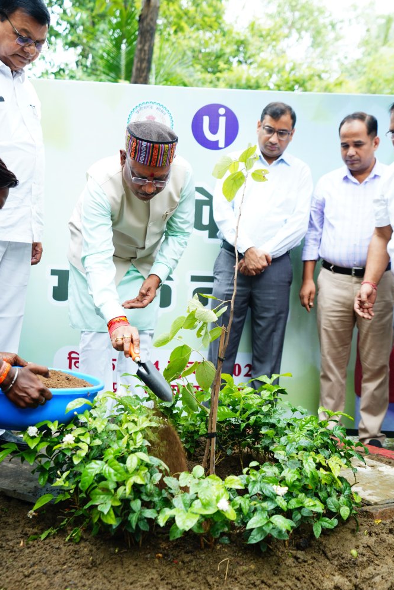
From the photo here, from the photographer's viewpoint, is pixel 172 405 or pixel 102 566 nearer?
pixel 102 566

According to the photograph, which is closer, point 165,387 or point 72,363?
point 165,387

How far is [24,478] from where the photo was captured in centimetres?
259

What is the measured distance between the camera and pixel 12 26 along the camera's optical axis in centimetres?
283

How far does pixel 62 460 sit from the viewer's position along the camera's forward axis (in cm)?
216

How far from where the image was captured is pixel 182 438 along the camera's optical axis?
8.78ft

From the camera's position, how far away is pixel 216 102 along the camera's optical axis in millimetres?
4248

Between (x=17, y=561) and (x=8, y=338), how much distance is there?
1387 millimetres

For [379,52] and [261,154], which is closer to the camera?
[261,154]

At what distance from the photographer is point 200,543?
79.6 inches

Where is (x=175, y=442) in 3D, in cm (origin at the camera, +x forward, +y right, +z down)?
(230, -8, 56)

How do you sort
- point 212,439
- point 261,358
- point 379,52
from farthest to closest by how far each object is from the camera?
point 379,52, point 261,358, point 212,439

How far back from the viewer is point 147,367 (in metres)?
2.18

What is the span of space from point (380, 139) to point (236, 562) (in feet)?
10.7

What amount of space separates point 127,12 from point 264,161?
586cm

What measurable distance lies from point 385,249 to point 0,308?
2322mm

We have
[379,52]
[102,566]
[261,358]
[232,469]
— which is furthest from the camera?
[379,52]

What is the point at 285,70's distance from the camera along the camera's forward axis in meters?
18.0

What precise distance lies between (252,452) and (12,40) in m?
2.22

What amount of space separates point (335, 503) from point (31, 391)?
1130mm

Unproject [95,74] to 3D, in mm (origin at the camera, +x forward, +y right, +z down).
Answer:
(15195, -2569, -5574)

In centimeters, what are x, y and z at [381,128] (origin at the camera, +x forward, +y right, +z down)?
(429, 131, -118)

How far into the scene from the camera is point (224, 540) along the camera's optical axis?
1.99m
